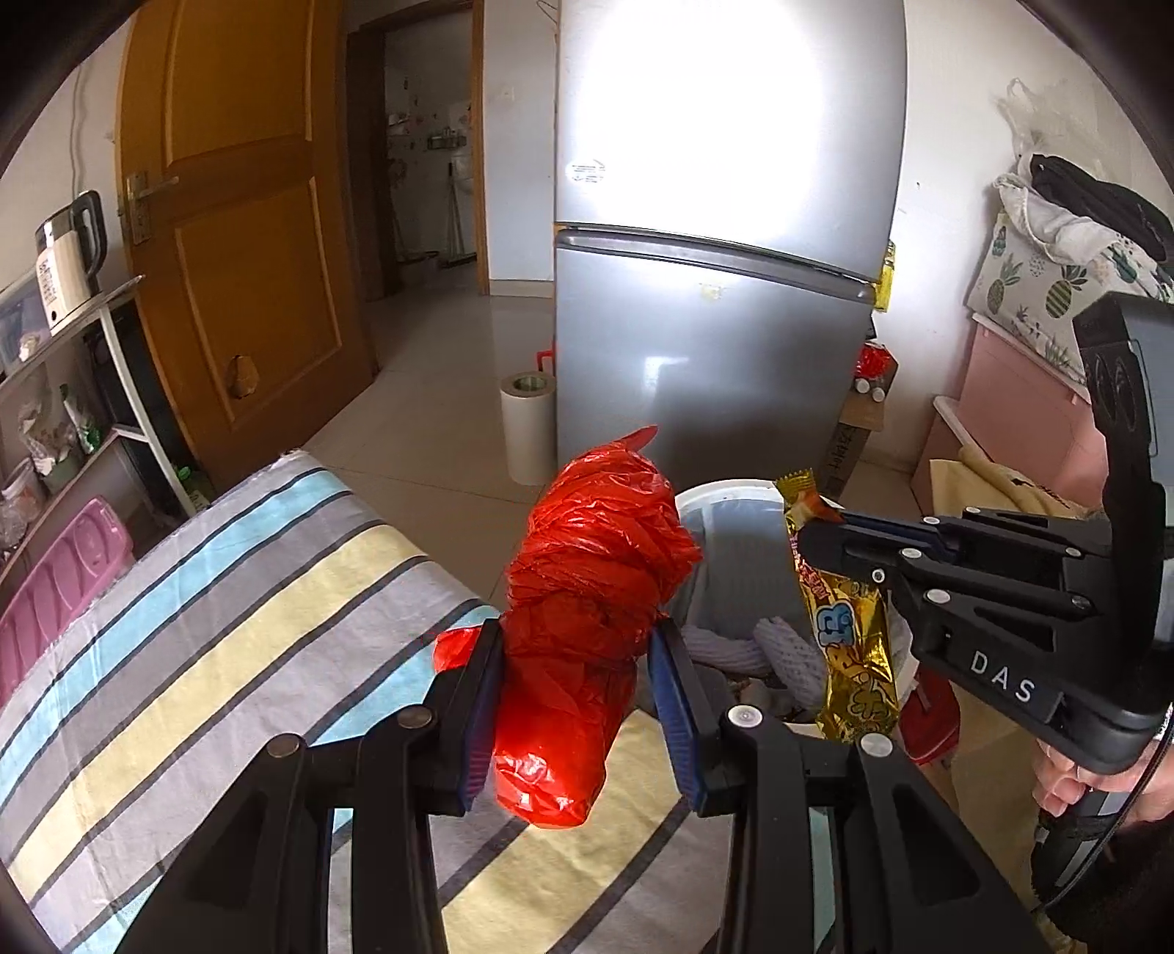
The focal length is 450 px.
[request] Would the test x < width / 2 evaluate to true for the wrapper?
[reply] No
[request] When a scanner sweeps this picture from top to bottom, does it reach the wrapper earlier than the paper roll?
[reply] No
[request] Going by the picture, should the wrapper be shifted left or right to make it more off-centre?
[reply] Right
